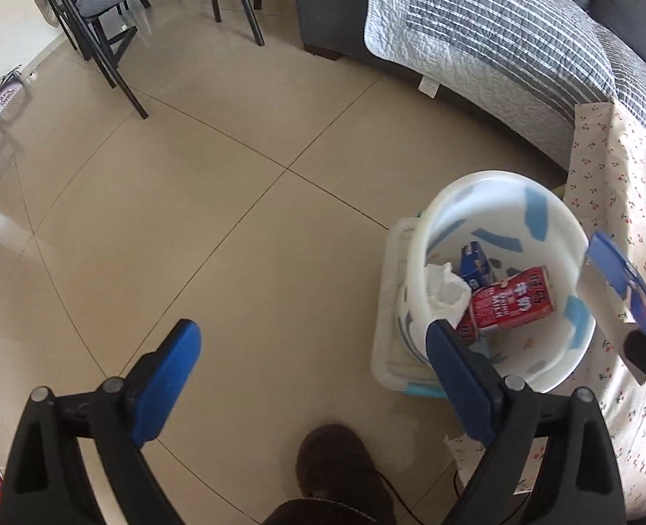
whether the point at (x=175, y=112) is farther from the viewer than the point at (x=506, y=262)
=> Yep.
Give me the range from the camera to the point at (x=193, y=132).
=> 24.7 inches.
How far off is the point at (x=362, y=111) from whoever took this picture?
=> 24.7 inches.
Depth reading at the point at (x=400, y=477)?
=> 15.6 inches.
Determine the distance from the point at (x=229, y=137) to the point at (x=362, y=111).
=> 12.7 inches.
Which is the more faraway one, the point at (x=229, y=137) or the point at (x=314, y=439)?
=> The point at (x=229, y=137).
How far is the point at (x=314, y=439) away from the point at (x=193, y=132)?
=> 27.9 inches.
